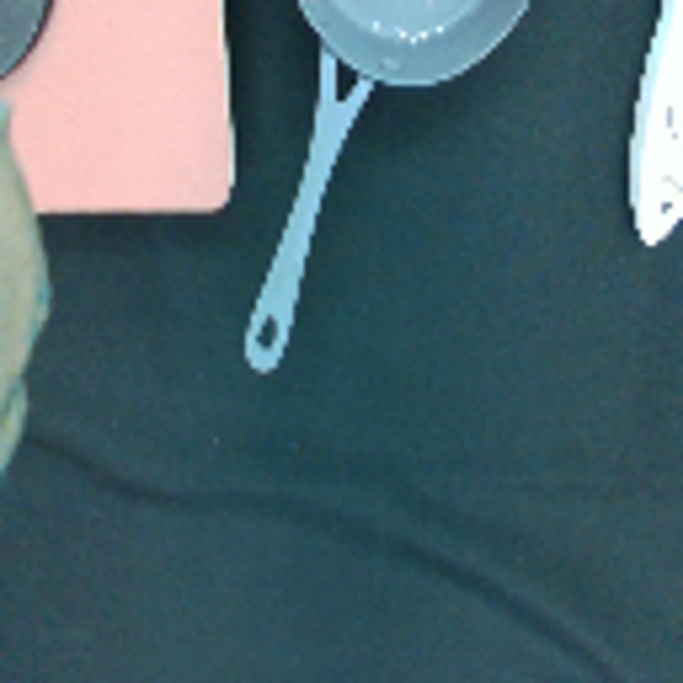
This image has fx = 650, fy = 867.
camera range to the pan at (413,29) (m) ... 0.28
camera depth of the surface at (429,168) (m) ... 0.30
the surface at (546,130) depth (from camera) (m) ... 0.30
the surface at (669,578)-the surface at (290,184) closer to camera ... surface at (290,184)
